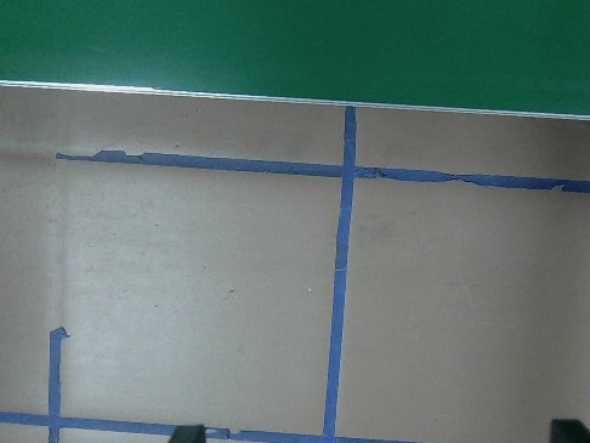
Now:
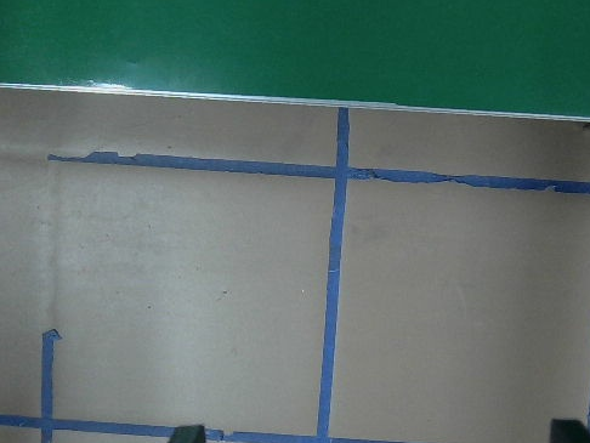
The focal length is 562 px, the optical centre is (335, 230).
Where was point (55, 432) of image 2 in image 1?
[62, 430]
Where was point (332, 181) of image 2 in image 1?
[339, 180]
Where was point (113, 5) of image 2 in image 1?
[121, 4]
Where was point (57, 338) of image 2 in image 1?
[65, 336]
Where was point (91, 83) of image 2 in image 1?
[97, 81]
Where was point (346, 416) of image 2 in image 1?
[353, 416]
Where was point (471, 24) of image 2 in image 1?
[479, 23]
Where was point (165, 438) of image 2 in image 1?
[168, 437]
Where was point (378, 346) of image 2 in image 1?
[384, 345]
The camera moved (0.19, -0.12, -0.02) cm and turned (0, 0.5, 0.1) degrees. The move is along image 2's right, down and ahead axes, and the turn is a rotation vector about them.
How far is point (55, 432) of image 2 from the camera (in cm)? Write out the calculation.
Same point in image 1: (62, 430)
Lens distortion: small
Corrected for the turn = (62, 430) rotated by (0, -0.5, -0.1) degrees = (56, 431)
Parallax in x = 56 - 55 = 1 px, too small to triangulate
Depth by eye ≈ 50.8 cm
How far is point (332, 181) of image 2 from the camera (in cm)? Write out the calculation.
Same point in image 1: (339, 180)
Lens distortion: small
Corrected for the turn = (339, 180) rotated by (0, -0.5, -0.1) degrees = (334, 180)
Parallax in x = 334 - 332 = 2 px, too small to triangulate
Depth by eye ≈ 48.4 cm
